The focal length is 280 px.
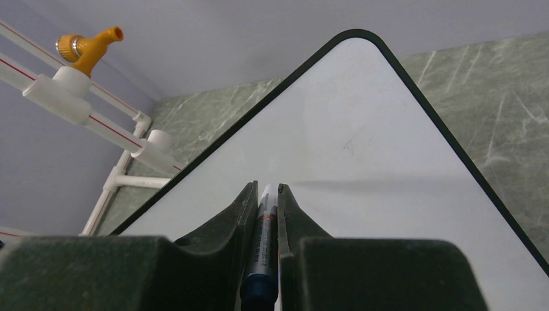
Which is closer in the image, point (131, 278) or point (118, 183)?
point (131, 278)

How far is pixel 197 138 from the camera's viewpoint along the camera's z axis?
682 millimetres

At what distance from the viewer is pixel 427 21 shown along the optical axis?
16.48 inches

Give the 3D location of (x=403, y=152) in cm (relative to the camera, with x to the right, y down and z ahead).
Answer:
(9.1, -0.1, 20.7)

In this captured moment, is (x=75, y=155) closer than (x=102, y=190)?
Yes

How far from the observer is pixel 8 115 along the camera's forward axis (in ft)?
2.061

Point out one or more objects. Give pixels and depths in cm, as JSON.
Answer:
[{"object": "orange tap", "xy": [87, 44], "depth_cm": 39.5}, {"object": "grey marker", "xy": [265, 220], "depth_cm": 10.9}]

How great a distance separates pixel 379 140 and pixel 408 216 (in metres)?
0.064

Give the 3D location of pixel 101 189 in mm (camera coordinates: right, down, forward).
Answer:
(-506, 100, 790)

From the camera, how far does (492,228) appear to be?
0.217 meters

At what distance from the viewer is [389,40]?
1.531 ft

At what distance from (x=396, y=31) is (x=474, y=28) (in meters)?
0.106

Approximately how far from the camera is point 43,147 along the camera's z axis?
0.682m

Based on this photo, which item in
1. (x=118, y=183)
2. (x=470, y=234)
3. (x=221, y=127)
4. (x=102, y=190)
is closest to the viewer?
(x=470, y=234)

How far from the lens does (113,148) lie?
0.819 metres

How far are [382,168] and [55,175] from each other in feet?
2.658

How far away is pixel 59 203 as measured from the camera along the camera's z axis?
707 mm

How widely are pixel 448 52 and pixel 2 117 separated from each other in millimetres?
906
